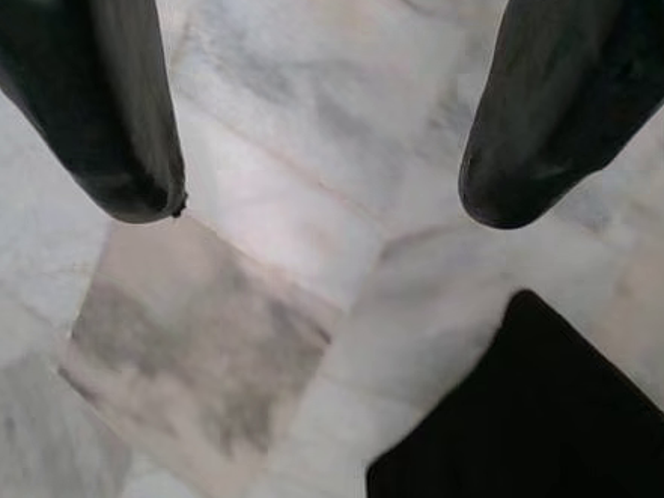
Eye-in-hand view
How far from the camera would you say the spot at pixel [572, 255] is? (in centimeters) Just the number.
76.7
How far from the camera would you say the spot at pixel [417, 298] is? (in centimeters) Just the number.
75.9
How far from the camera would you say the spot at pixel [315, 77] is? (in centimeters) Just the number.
64.3
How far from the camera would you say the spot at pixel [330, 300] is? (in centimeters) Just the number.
74.9
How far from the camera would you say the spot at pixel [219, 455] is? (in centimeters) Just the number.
83.1
